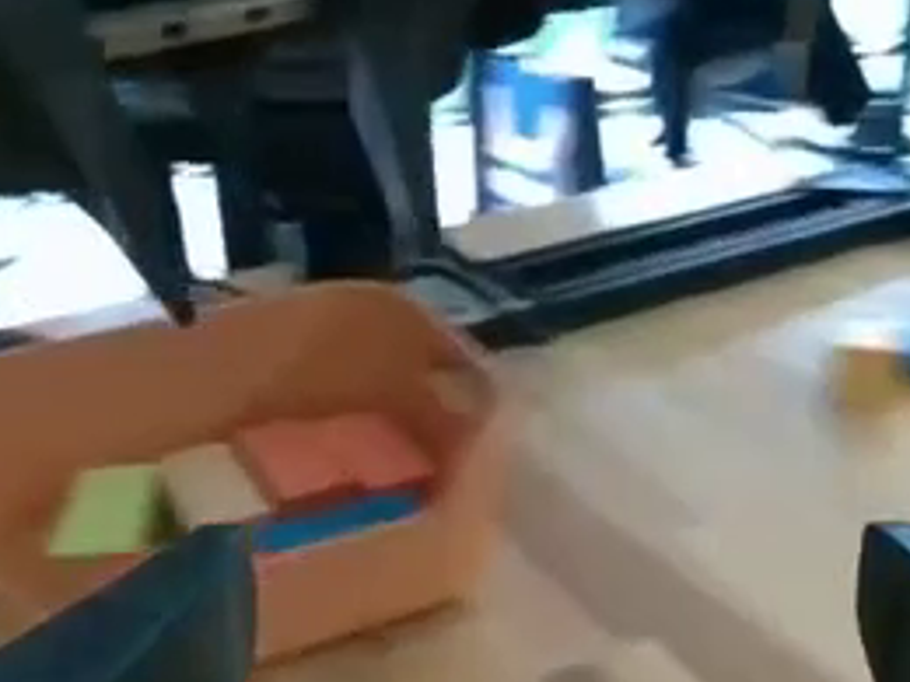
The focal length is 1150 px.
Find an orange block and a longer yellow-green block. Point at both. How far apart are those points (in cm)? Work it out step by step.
Orange block: pixel (383, 459), depth: about 44.8 cm
Longer yellow-green block: pixel (110, 515), depth: about 42.3 cm
Difference across the image: about 10.1 cm
Depth difference = 44.8 - 42.3 = 2.5 cm
Straight-line distance = sqrt(difference across the image^2 + depth difference^2) = sqrt(10.1^2 + 2.5^2) = 10.4 cm
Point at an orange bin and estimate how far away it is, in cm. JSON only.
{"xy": [40, 410], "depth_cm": 44.8}
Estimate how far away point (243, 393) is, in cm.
47.7
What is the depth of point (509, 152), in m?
2.83
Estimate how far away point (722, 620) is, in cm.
40.5
